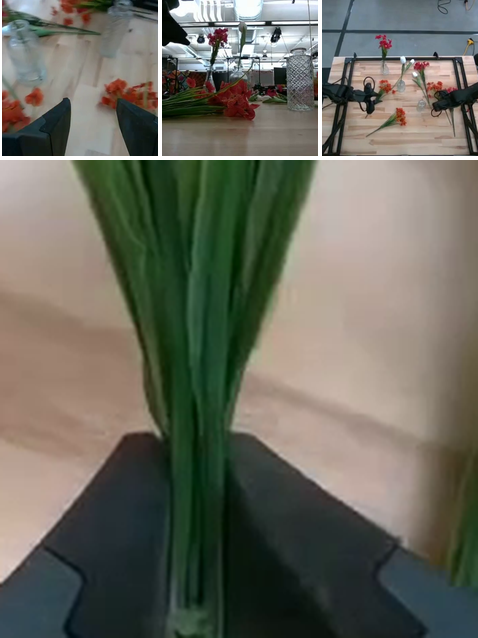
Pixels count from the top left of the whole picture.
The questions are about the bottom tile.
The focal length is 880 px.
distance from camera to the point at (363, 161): 15 centimetres
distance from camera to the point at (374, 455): 16 centimetres
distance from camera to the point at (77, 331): 15 centimetres
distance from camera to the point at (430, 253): 15 centimetres
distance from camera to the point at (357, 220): 15 centimetres
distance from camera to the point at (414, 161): 15 centimetres
